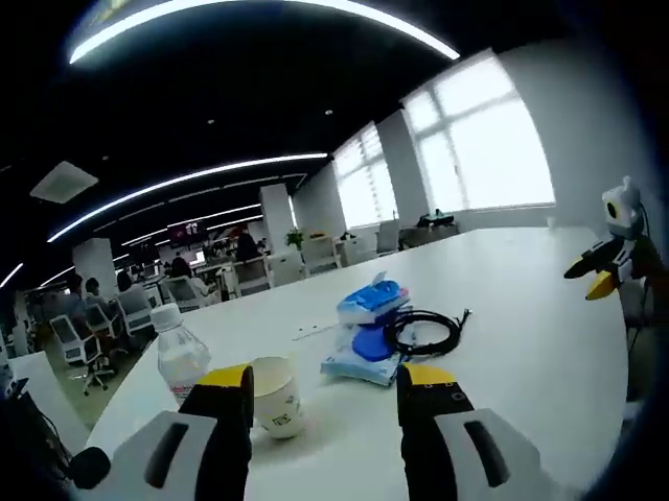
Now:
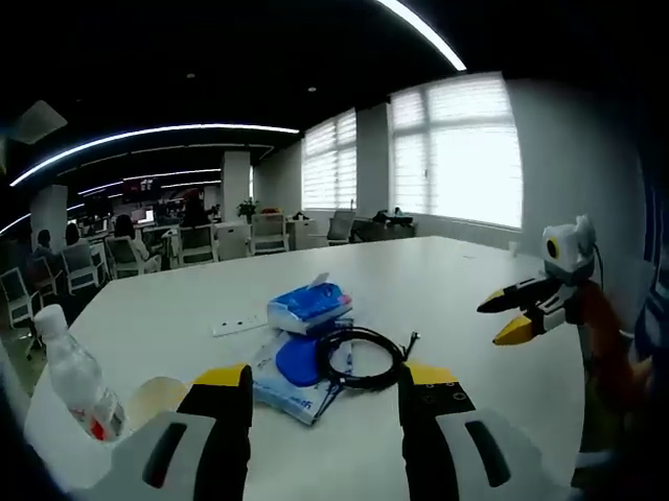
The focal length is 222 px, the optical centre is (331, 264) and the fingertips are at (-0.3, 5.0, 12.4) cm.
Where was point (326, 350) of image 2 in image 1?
[393, 332]
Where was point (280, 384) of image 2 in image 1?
[358, 361]
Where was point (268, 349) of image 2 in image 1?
[343, 339]
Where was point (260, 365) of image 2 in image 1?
[340, 350]
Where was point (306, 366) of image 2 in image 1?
[378, 345]
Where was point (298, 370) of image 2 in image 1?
[371, 349]
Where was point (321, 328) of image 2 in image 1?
[386, 316]
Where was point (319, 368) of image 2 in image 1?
[389, 346]
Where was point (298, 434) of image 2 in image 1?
[376, 396]
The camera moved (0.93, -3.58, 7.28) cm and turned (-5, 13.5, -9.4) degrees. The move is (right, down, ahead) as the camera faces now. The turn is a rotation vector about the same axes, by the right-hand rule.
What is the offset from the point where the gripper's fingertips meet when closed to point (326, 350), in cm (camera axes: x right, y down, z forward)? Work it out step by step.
In image 1: (393, 332)
Lens distortion: small
With the camera's turn undone = (393, 332) rotated by (5, -13.5, 9.4) degrees = (329, 314)
Disparity in y = 314 - 350 = -36 px
Pixels from centre = 314 - 264 = 50 px
Depth = (focal length * move down - pixels from centre * move ahead) / disparity = (222 * (-3.58) - 50 * 7.28) / (-36) = (-794.76 - 364) / (-36) = -1158.76 / (-36) = 32.2 cm
Right of the camera: about -0.7 cm
Down from the camera: about 13.2 cm
From the fingertips = (right, down, depth) - fingertips = (-0.7, 13.2, 32.2) - (-0.3, 5.0, 12.4) = (-0.4, 8.2, 19.8) cm
Between the fingers? no
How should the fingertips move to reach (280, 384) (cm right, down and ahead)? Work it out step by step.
In image 1: (358, 361)
Lens distortion: too large to triangulate
Estimated depth: about 24.6 cm
Right of the camera: about -6.4 cm
Down from the camera: about 15.1 cm
From the fingertips = (right, down, depth) - fingertips = (-6.4, 15.1, 24.6) - (-0.3, 5.0, 12.4) = (-6.1, 10.1, 12.2) cm
Between the fingers? no
